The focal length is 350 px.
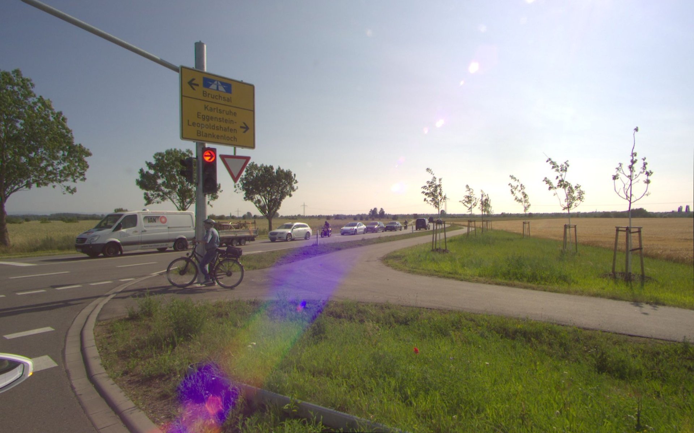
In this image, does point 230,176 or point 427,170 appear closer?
point 230,176

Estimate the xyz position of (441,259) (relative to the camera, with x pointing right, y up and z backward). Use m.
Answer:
(4.27, -1.60, -16.08)

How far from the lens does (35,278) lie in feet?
33.0

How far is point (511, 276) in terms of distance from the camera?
1115 cm

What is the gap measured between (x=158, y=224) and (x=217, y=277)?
12.9 meters

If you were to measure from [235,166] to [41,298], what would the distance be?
499cm

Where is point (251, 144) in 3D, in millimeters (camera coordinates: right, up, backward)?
(-2678, 2110, -9941)

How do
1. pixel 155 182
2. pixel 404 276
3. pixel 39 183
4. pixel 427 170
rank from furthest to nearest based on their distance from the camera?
1. pixel 155 182
2. pixel 39 183
3. pixel 427 170
4. pixel 404 276

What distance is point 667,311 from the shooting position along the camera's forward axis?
7660 millimetres

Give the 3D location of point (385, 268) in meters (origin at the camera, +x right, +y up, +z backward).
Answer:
(1.49, -1.72, -13.88)

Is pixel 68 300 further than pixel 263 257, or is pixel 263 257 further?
pixel 263 257

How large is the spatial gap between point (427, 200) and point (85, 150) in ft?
91.2

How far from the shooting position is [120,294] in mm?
7551

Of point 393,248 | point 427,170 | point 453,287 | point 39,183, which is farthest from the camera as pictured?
point 39,183

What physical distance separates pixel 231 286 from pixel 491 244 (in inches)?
873

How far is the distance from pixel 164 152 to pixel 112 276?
32064mm

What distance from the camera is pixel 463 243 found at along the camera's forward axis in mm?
26531

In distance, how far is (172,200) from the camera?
1494 inches

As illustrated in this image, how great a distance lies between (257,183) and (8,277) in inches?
1525

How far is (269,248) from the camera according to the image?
836 inches

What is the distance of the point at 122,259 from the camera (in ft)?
51.4

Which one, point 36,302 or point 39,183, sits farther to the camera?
point 39,183

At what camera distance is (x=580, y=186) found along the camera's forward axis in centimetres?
2141
